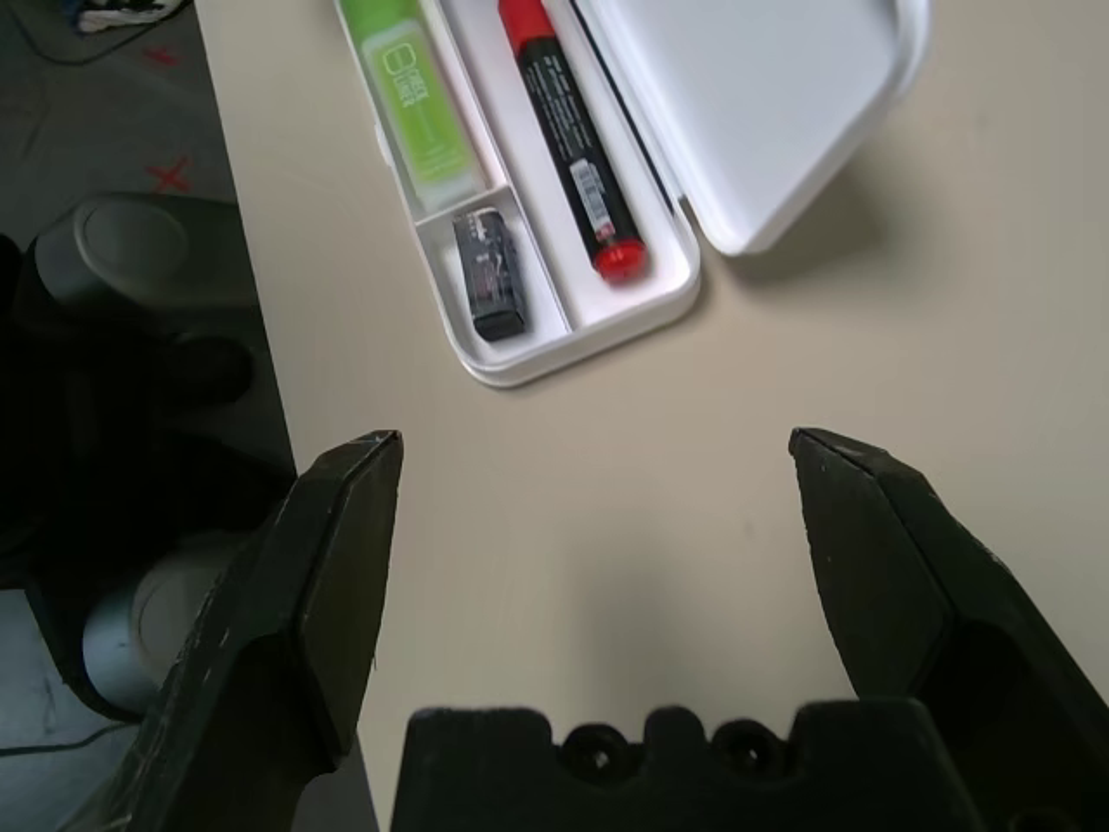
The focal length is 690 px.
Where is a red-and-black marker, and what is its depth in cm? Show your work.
Position in the image: (607, 224)
Opposite edges: (549, 147), (595, 127)
Span in pixels = sqrt((595 - 549)**2 + (147 - 127)**2) = 50 px
True span ~ 1.7 cm
Distance from the camera = focal length * true span / span in pixels = 690 * 1.7 / 50 = 23.5 cm
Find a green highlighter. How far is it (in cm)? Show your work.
Position in the image: (394, 47)
Opposite edges: (382, 108), (444, 84)
Span in pixels = sqrt((444 - 382)**2 + (108 - 84)**2) = 66 px
True span ~ 2.4 cm
Distance from the camera = focal length * true span / span in pixels = 690 * 2.4 / 66 = 25.1 cm
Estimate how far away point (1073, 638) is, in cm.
18.2
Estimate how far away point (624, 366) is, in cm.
22.3
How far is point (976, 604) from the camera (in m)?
0.076
